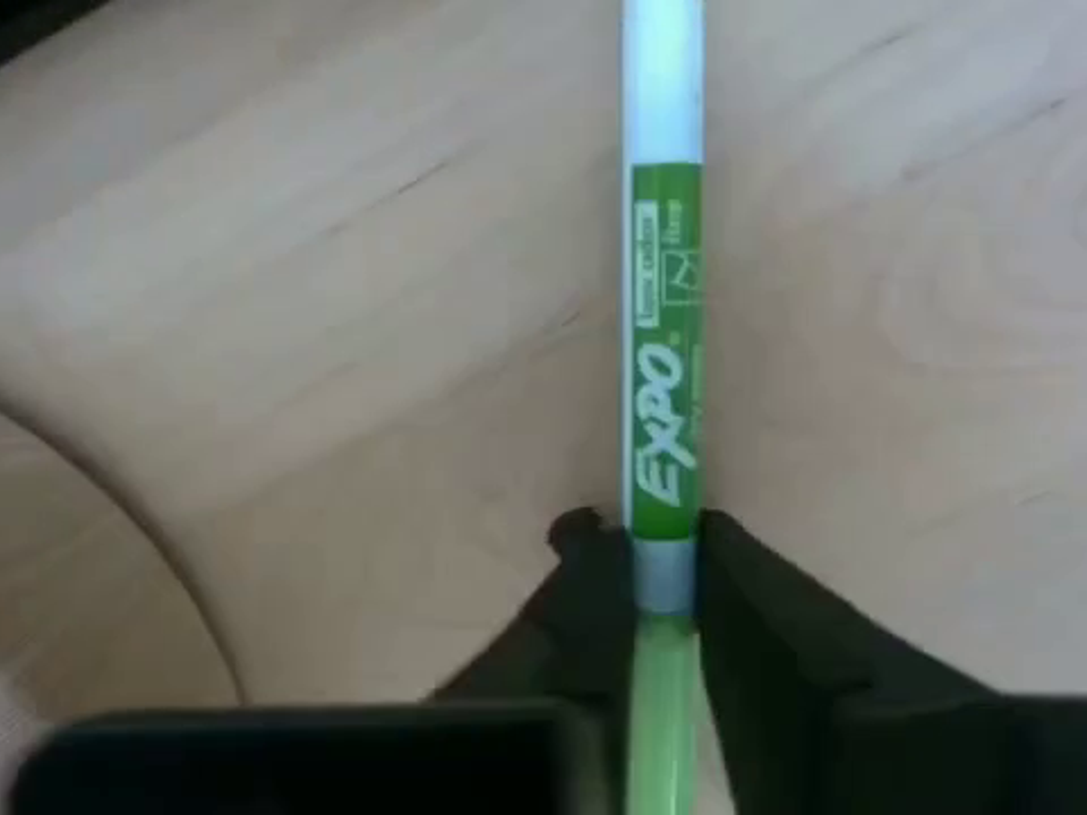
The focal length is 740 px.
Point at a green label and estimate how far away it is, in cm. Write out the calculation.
Location: (662, 361)
Endpoints: (661, 538), (668, 166)
Size in pixels = √((668 − 661)² + (538 − 166)²) = 372 px
Real size ≈ 4.6 cm
Depth = focal length × real size / size in pixels = 740 × 4.6 / 372 = 9.2 cm
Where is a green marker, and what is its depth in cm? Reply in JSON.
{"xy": [666, 78], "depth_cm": 8.5}
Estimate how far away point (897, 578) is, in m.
0.108
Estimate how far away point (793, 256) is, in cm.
9.3
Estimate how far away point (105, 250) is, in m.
0.095
